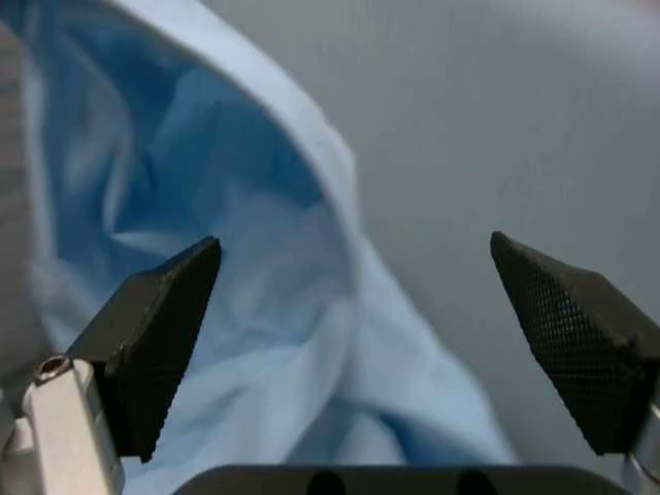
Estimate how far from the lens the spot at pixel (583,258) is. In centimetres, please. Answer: I'd estimate 35.6 cm.
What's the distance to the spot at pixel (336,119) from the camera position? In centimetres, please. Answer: It's 60.6 cm away.
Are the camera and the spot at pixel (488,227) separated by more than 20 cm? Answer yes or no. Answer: yes
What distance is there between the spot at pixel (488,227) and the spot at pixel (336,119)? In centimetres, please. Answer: Roughly 30.3 cm in a straight line.
